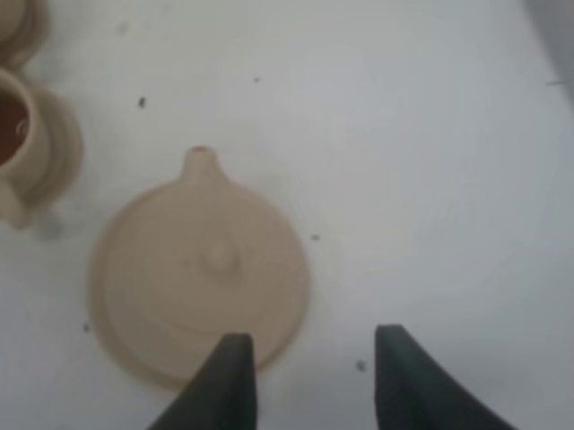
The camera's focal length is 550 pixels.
Please estimate how far the teapot at (205,269) lies ahead of the gripper tips along its pointing axis. Answer in a sentence.
Answer:
The approach depth from the fingertips to the teapot at (205,269) is about 5.9 inches.
